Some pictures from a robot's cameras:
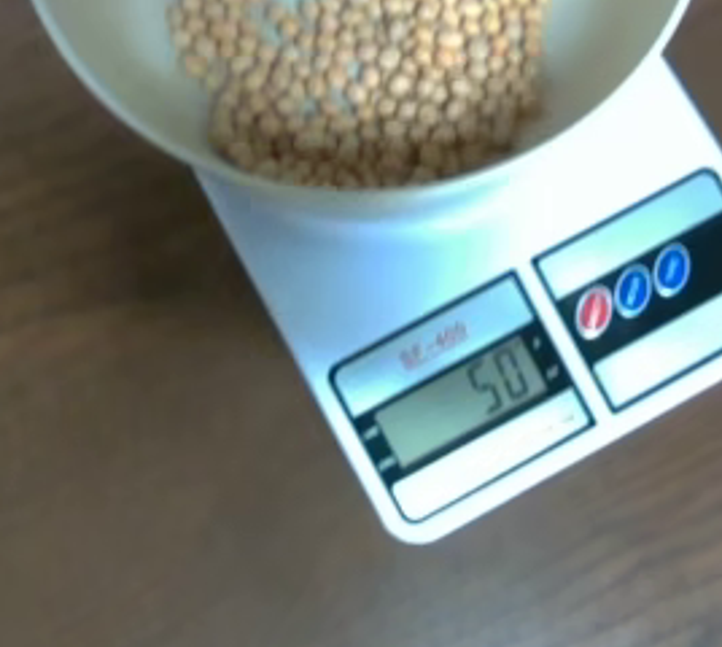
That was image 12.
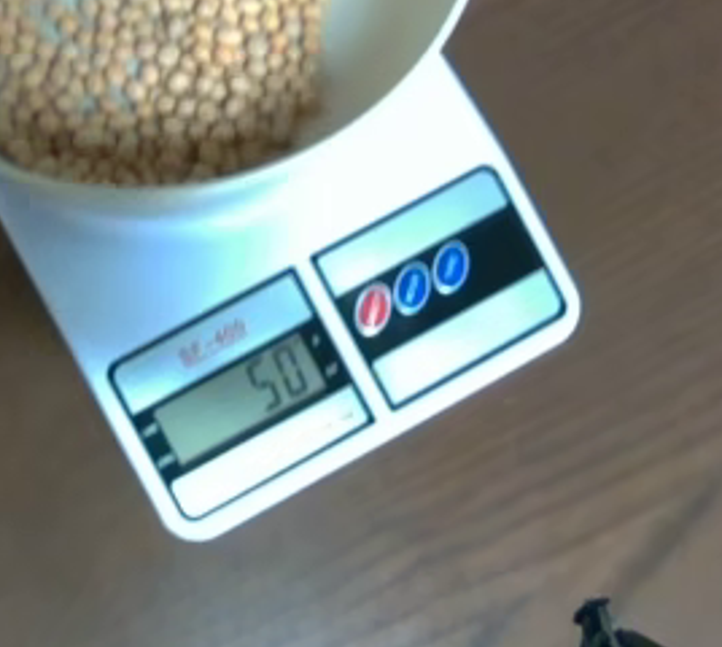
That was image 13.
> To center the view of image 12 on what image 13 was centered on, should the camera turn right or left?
Right.
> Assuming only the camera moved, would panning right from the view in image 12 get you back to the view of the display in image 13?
Yes.
